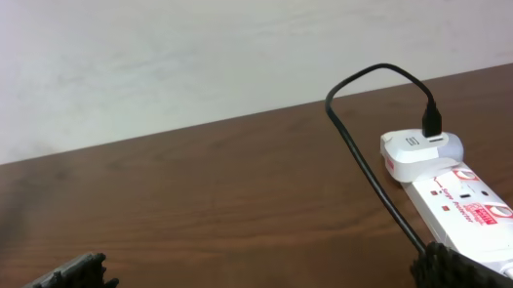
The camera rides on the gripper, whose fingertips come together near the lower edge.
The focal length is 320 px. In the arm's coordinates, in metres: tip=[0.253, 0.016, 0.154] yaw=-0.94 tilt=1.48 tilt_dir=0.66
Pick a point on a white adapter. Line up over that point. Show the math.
White adapter: at (475, 225)
Where the gripper would land: below the picture
Gap right in the picture ≈ 0.155 m
Gap up in the picture ≈ 0.137 m
Picture right, in the arm's axes = (cos(yaw), sin(yaw)) = (cos(-0.94), sin(-0.94)) = (0.590, -0.808)
Picture up, in the arm's axes = (-sin(yaw), cos(yaw)) = (0.808, 0.590)
Move = gap right * picture right + gap up * picture up = 0.155 * (0.590, -0.808) + 0.137 * (0.808, 0.590) = (0.202, -0.044) m
New position = tip + move = (0.253, 0.016) + (0.202, -0.044) = (0.455, -0.028) m
Distance to move = sqrt(0.202^2 + (-0.044)^2) = 0.207 m
Lined up before moving (within 0.02 m)? 0.207 >= 0.02, so no
